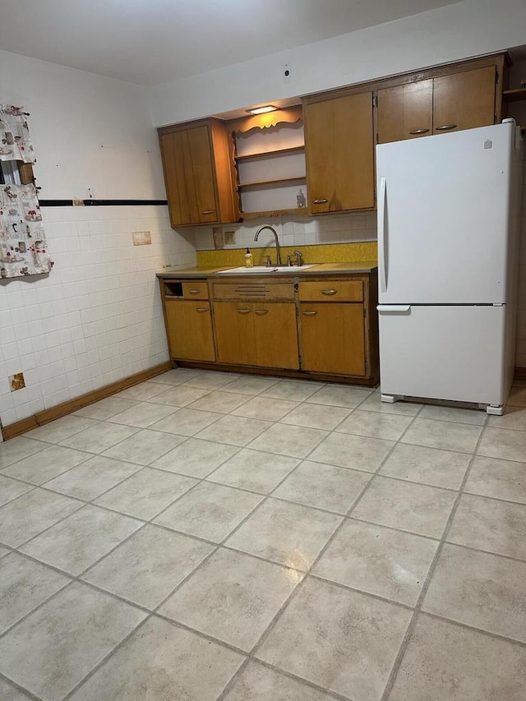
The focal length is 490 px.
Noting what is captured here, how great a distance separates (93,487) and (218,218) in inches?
104

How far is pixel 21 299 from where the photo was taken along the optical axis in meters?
3.38

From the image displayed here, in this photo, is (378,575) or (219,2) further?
(219,2)

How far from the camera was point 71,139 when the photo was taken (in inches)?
145

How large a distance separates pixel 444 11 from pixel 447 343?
2.10 m

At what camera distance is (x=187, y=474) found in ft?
8.68

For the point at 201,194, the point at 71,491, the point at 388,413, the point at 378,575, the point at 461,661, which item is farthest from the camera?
the point at 201,194

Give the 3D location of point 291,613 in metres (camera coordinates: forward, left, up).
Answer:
(1.65, -0.10, -0.89)

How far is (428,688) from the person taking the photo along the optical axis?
1.35m

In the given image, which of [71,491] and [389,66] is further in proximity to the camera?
[389,66]

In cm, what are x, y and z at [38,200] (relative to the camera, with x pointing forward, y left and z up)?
(344, 158, 105)

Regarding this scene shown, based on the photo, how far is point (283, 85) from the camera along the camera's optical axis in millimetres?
3740

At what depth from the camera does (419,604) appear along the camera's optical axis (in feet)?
5.40

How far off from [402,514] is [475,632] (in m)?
0.63

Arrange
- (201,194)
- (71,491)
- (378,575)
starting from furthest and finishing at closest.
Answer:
(201,194)
(71,491)
(378,575)

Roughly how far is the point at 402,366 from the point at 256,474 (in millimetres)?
1283

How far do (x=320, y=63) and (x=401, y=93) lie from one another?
0.66 m

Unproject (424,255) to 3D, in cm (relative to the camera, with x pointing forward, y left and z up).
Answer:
(300, -99, 58)

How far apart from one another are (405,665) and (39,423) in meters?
2.96

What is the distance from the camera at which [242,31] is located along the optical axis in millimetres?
3221

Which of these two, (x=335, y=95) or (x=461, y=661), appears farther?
(x=335, y=95)

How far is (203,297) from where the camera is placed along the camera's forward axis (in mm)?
4297

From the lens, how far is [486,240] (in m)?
2.79
